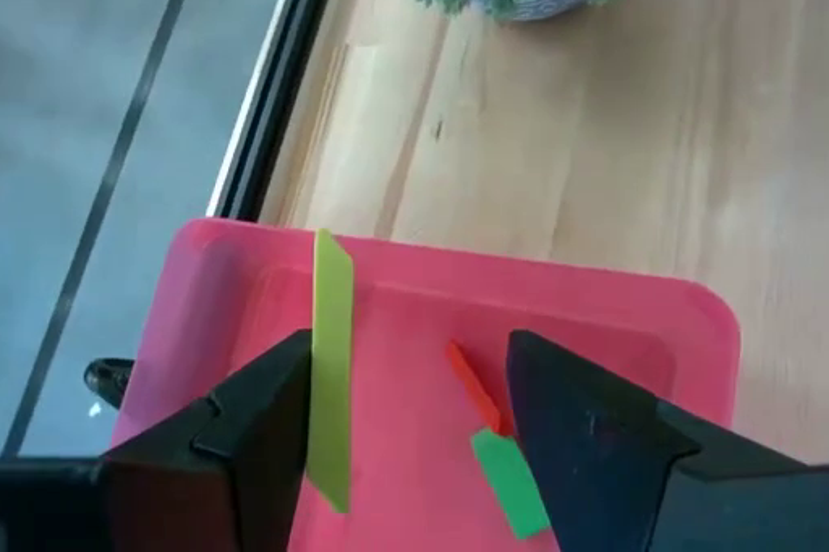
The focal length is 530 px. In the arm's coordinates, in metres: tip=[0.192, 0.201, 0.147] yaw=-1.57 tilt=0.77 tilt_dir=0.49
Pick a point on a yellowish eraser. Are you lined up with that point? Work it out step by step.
Yellowish eraser: pixel (332, 373)
Where the gripper would land if lowered straight down: (536, 399)
Error right in the image ≈ -0.011 m
Error up in the image ≈ -0.005 m, after correcting for the viewing angle (in raw pixels, the point is above the landing spot)
Image right, in the arm's axes = (cos(yaw), sin(yaw)) = (cos(-1.57), sin(-1.57)) = (0.001, -1.000)
Image up, in the arm's axes = (-sin(yaw), cos(yaw)) = (1.000, 0.001)
Move = error right × image right + error up × image up = -0.011 × (0.001, -1.000) + (-0.005) × (1.000, 0.001) = (-0.005, 0.011) m
Goal = tip + move = (0.192, 0.201) + (-0.005, 0.011) = (0.187, 0.212) m
Distance to move = √((-0.005)² + 0.011²) = 0.012 m
Lined up (within 0.02 m)? 0.012 < 0.02, so yes
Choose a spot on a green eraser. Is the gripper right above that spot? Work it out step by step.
Green eraser: pixel (510, 479)
Where the gripper would land if lowered straight down: (536, 399)
Error right in the image ≈ -0.014 m
Error up in the image ≈ -0.036 m
Image right, in the arm's axes = (cos(yaw), sin(yaw)) = (cos(-1.57), sin(-1.57)) = (0.001, -1.000)
Image up, in the arm's axes = (-sin(yaw), cos(yaw)) = (1.000, 0.001)
Move = error right × image right + error up × image up = -0.014 × (0.001, -1.000) + (-0.036) × (1.000, 0.001) = (-0.036, 0.014) m
Goal = tip + move = (0.192, 0.201) + (-0.036, 0.014) = (0.156, 0.215) m
Distance to move = √((-0.036)² + 0.014²) = 0.039 m
Lined up (within 0.02 m)? 0.039 ≥ 0.02, so no
